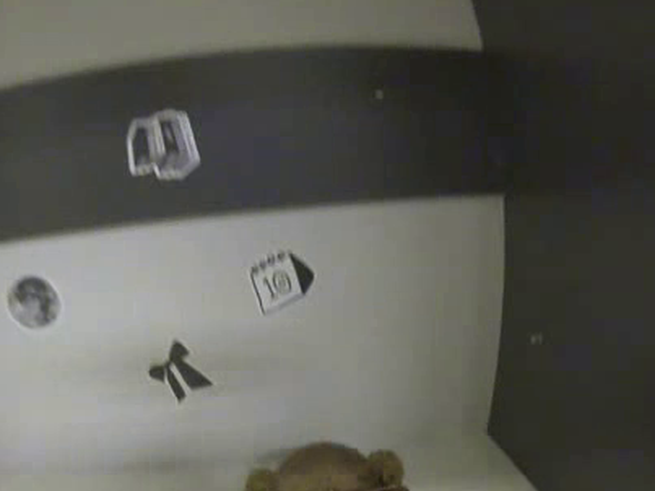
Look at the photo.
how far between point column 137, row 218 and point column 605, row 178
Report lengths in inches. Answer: 11.2 inches.
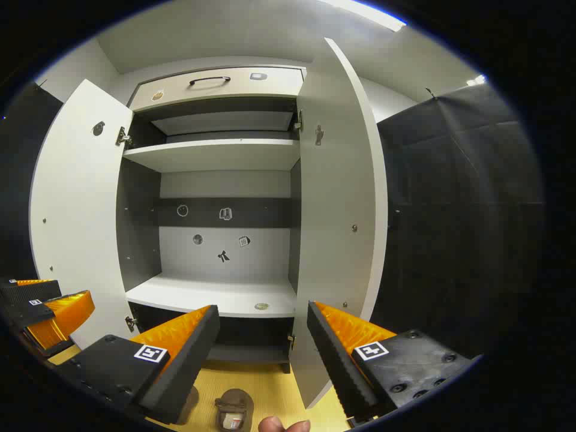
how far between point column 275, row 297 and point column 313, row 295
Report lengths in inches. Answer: 9.2 inches.
